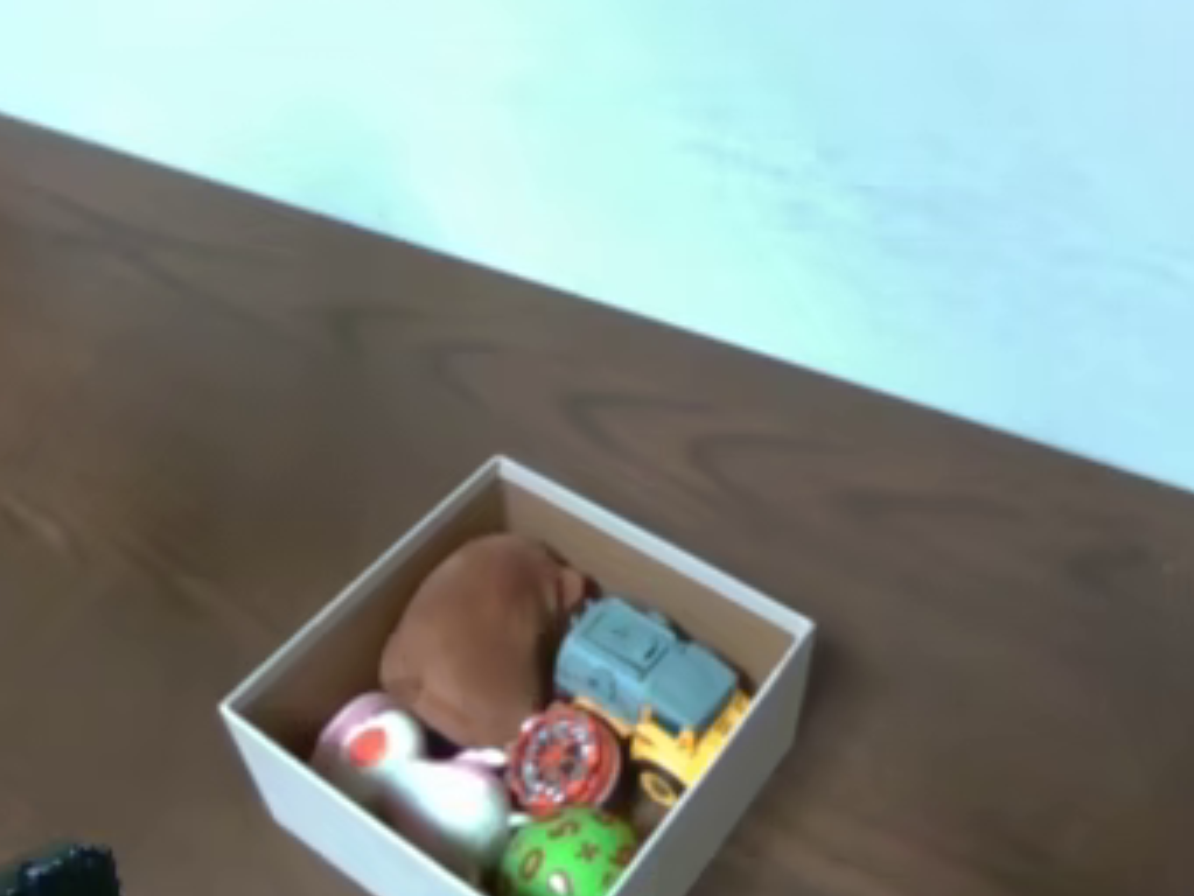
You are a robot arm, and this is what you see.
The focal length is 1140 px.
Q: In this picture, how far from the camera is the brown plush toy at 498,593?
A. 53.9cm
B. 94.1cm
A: A. 53.9cm
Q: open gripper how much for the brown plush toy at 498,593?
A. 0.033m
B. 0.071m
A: B. 0.071m
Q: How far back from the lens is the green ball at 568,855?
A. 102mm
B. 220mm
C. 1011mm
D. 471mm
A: D. 471mm
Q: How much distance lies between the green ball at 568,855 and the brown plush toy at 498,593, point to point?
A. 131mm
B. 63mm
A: A. 131mm
